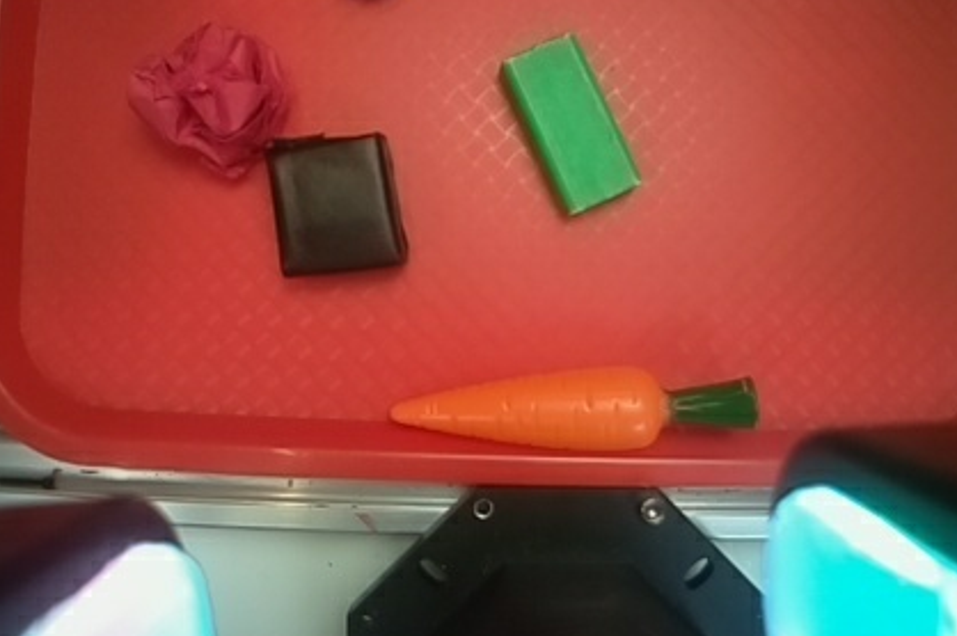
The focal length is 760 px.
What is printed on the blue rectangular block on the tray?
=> The rectangular block on the tray is green, not blue, and no print is visible on it.
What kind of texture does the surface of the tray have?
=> The tray has a raised, woven-looking crisscross texture.
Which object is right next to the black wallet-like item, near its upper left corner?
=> A crumpled pinkish-red paper-like wad is next to it.
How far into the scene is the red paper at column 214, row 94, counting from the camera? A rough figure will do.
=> 9 inches
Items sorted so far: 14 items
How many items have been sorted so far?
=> 14 items
